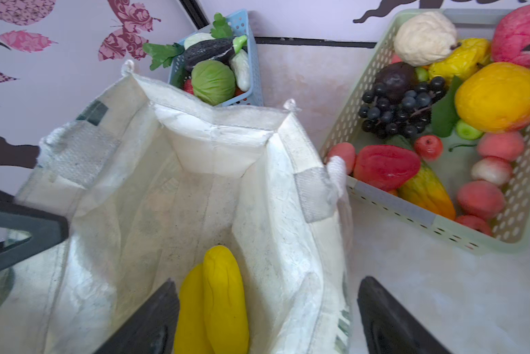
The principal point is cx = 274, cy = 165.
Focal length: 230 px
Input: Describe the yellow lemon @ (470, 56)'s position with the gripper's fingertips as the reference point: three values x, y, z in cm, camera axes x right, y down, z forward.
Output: [27.2, -18.1, 21.4]
